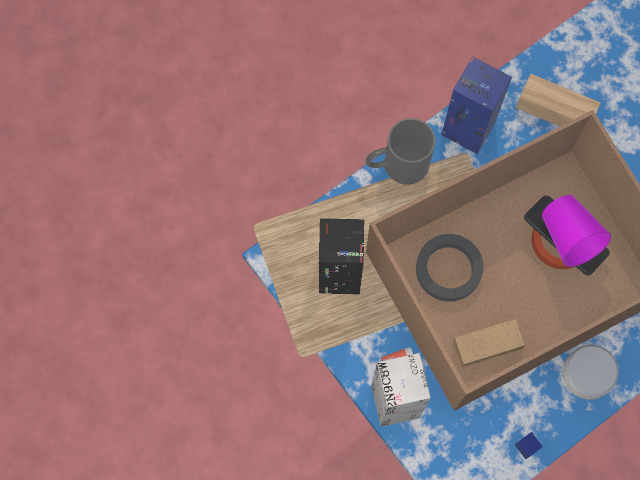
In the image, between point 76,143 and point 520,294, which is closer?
point 520,294

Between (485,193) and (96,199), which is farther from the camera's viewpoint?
(96,199)

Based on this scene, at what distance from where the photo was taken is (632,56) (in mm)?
2174

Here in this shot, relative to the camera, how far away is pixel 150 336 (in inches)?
113.08

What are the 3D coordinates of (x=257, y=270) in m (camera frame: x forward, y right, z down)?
(2.069, -0.104, 0.051)

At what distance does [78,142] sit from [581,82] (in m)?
1.335

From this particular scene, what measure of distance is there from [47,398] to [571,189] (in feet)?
4.430

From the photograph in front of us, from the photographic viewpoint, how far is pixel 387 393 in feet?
5.890

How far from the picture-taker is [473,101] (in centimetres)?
194.0

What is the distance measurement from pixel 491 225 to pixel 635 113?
0.327 metres

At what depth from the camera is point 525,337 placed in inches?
80.07

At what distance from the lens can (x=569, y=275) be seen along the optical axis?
2062 millimetres

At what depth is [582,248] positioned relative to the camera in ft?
6.618

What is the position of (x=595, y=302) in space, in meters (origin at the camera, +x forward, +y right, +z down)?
(2.050, 0.454, 0.103)

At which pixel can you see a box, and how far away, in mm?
[488,343], 2000 mm

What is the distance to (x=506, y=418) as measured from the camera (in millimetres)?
2002

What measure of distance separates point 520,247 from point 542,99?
254 millimetres

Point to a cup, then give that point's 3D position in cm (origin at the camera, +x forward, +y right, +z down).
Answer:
[574,231], at (195.0, 39.9, -1.3)

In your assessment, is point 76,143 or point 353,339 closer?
point 353,339
